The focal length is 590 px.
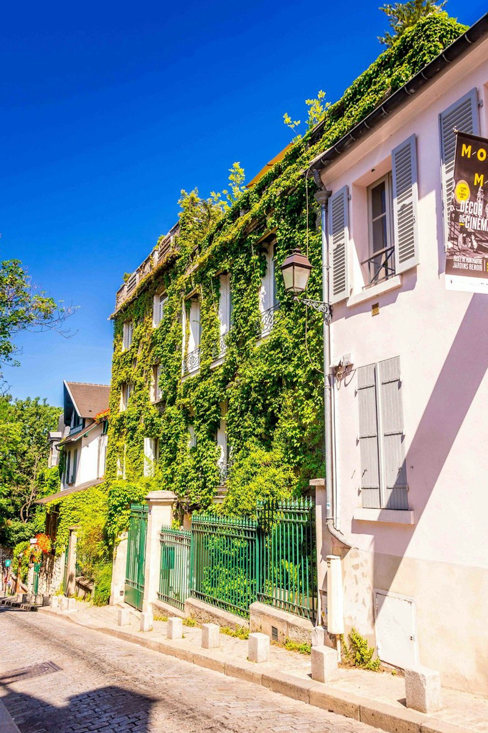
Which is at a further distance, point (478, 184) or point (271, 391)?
point (271, 391)

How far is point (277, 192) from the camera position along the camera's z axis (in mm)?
12739

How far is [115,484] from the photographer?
17.5 m

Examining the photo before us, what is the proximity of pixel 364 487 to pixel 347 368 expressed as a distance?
1741 mm

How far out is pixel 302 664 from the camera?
779cm

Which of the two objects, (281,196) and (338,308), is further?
(281,196)

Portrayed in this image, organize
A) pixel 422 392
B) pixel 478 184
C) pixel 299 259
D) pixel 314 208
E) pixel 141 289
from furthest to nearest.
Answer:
pixel 141 289
pixel 314 208
pixel 299 259
pixel 422 392
pixel 478 184

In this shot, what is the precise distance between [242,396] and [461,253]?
8172 mm

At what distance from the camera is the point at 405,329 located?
7.57 meters

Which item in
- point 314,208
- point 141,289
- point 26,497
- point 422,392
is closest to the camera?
point 422,392

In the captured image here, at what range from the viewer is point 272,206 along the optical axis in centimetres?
1301

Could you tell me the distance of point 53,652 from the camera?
1069 cm

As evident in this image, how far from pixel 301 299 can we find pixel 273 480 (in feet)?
12.2

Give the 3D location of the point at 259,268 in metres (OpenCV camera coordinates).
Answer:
(0.35, -2.30, 13.73)

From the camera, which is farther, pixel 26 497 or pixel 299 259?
pixel 26 497

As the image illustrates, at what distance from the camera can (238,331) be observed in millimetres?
14132

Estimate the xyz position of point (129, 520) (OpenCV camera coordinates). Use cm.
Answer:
(-327, 438, 1674)

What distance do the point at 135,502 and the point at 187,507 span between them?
7.22 feet

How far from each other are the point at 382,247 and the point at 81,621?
12.6 metres

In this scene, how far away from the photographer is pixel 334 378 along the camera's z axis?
8.89 meters

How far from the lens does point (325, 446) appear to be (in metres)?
9.56

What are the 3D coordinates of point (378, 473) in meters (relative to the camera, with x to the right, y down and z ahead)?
(1.76, 1.40, 7.74)

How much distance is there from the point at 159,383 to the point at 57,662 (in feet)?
34.9
